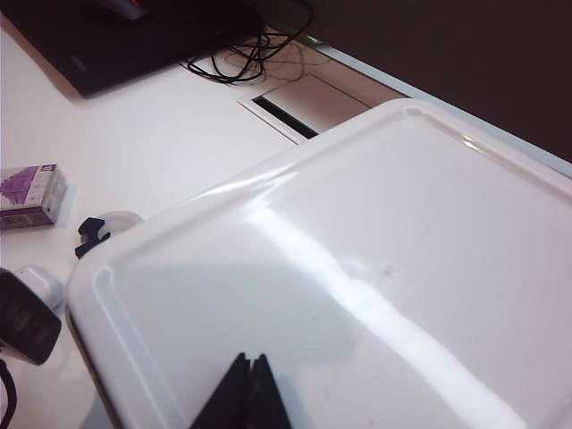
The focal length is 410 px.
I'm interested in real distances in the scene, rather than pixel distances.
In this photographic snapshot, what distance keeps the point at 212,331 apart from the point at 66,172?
0.338m

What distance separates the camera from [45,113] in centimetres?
46.9

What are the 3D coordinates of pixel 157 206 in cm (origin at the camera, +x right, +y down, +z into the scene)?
(-12.0, -0.6, 36.5)

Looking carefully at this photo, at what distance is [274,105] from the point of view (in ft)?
1.551

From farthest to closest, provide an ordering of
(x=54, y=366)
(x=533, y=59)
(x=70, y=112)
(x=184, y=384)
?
(x=70, y=112) > (x=533, y=59) > (x=54, y=366) > (x=184, y=384)

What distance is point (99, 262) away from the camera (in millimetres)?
144

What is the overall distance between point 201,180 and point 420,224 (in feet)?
0.872

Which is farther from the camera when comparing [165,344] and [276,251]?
[276,251]

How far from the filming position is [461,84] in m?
0.408

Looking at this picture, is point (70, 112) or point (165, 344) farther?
point (70, 112)

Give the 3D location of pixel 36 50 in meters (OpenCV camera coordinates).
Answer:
(-0.360, -0.229, 0.574)

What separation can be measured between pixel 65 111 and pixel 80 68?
6.0 cm

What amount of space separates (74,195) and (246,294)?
0.304 metres

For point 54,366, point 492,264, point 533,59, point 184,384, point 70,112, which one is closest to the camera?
point 184,384

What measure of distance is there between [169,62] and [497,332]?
513mm

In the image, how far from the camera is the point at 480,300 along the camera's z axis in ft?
0.466

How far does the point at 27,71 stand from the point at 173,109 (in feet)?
0.765

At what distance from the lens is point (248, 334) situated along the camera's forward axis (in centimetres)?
13.1

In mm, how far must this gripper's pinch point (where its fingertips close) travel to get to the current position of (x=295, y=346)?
35

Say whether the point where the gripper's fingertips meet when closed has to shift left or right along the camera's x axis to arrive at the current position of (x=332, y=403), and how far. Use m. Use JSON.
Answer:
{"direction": "right", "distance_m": 0.021}

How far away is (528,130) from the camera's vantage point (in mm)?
380

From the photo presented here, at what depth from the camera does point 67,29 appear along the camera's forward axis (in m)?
0.560

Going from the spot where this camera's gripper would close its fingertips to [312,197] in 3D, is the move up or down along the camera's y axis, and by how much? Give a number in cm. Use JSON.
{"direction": "up", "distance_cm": 4.4}

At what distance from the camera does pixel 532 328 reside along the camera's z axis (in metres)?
0.137

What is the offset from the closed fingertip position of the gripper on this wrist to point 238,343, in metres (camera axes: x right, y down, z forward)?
(-0.008, 0.004, 0.033)

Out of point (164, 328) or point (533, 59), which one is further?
point (533, 59)

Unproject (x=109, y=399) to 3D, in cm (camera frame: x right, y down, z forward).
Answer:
(-5.1, 5.3, 11.5)
